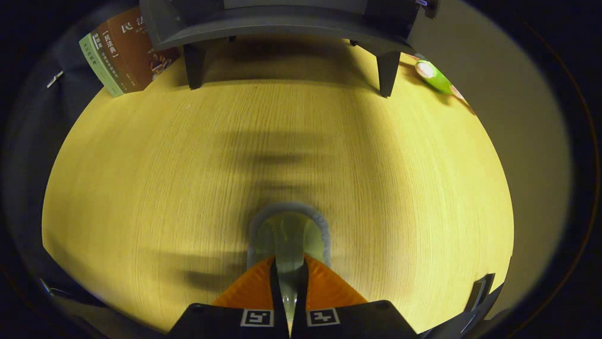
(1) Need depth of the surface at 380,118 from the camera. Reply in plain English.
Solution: It's about 25.6 cm away.
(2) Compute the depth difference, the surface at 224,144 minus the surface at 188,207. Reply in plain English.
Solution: Around 3.5 cm deeper.
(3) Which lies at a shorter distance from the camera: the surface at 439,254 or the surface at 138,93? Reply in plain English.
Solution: The surface at 439,254.
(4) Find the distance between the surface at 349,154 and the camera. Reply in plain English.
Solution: Estimated at 22.4 cm.
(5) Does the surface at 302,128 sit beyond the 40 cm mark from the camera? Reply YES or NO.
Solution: NO
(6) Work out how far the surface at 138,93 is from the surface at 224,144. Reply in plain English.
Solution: Straight line: 27.4 cm.
